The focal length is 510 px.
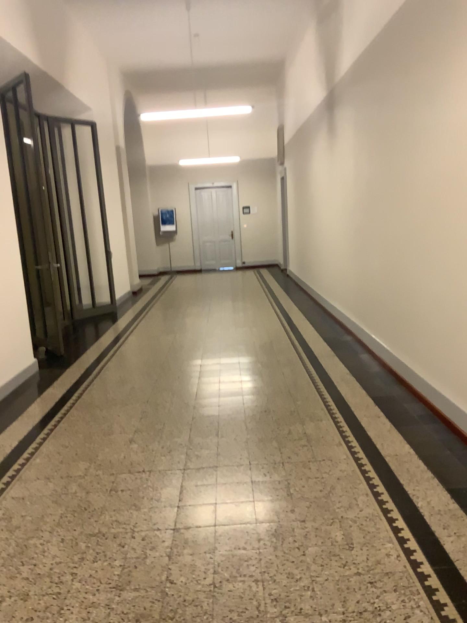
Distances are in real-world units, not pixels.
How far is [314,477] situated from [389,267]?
2.26 metres

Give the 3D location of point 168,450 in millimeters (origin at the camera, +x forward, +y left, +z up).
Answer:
(3367, 423, -953)

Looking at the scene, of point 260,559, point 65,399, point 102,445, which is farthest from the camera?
point 65,399

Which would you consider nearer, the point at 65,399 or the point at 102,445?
the point at 102,445

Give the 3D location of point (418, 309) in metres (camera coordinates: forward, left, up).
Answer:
(3.87, -1.40, -0.03)

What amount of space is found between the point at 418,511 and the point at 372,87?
3806 mm

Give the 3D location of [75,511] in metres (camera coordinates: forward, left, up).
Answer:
(2.71, 0.83, -1.09)

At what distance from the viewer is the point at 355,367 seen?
4797 mm

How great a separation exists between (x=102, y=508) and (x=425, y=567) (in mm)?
1600

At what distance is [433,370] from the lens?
370 cm

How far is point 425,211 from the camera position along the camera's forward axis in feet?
12.0

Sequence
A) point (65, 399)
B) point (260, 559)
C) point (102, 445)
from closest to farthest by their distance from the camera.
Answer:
point (260, 559) → point (102, 445) → point (65, 399)

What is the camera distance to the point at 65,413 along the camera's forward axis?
4164 mm

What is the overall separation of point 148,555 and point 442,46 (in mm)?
3406

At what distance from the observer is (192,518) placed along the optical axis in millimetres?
2582

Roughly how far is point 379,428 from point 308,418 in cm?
53

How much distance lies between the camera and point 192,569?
2211 mm

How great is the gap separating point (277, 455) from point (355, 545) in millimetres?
972

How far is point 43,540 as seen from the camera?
8.11 ft

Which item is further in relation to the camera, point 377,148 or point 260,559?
point 377,148

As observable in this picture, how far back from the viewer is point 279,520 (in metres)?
2.51

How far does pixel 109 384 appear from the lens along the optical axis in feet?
16.0
